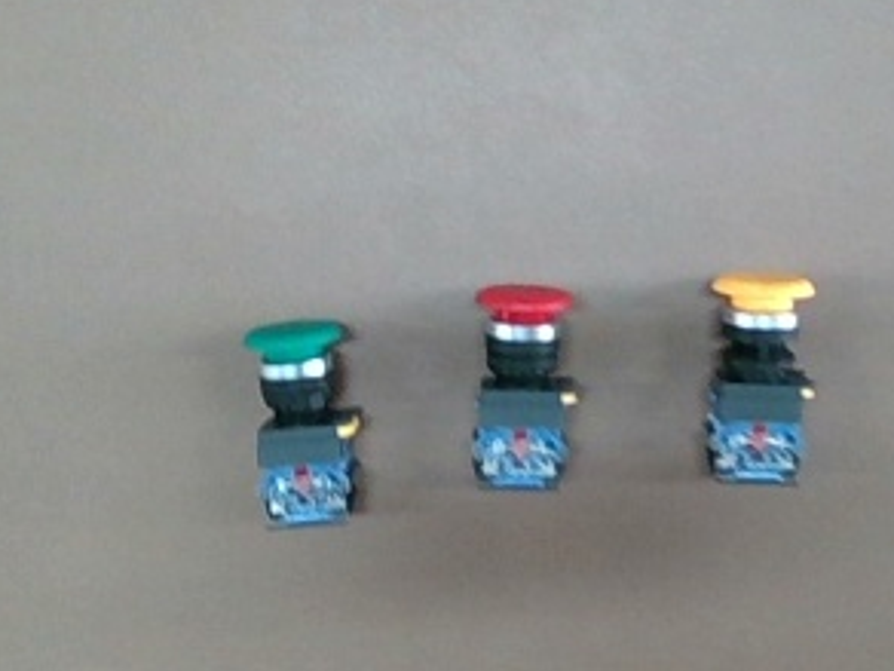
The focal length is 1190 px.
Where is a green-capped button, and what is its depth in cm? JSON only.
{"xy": [295, 341], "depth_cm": 45.6}
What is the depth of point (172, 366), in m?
0.49
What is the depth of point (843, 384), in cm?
48.4
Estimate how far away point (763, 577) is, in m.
0.49
